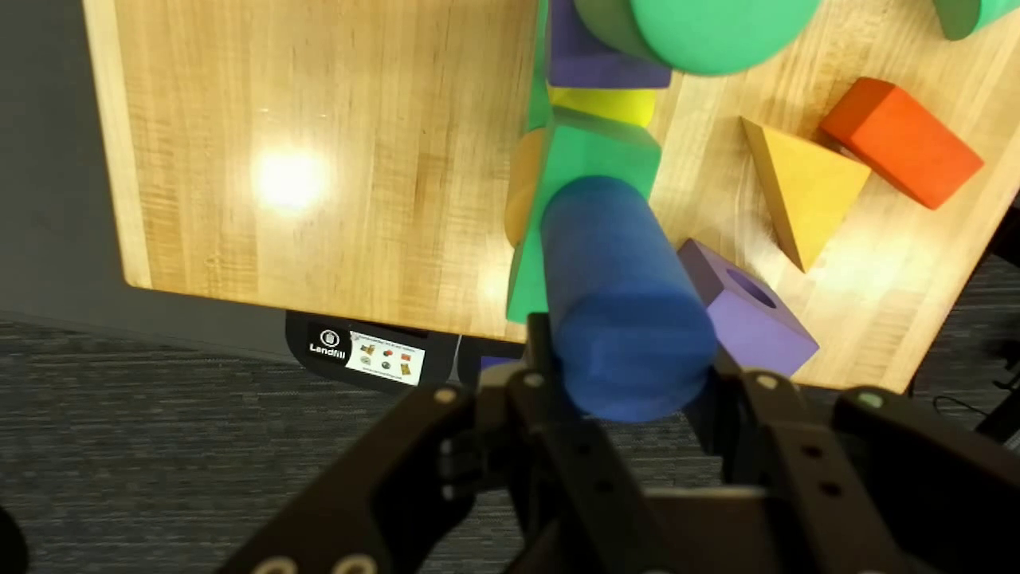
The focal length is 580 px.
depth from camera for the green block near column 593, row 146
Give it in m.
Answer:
0.190 m
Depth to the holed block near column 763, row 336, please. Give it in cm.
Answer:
34.7 cm
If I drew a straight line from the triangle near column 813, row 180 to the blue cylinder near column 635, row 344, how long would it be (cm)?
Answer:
26.8 cm
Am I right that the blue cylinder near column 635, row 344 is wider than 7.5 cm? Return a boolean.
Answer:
false
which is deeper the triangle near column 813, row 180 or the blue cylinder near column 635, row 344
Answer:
the triangle
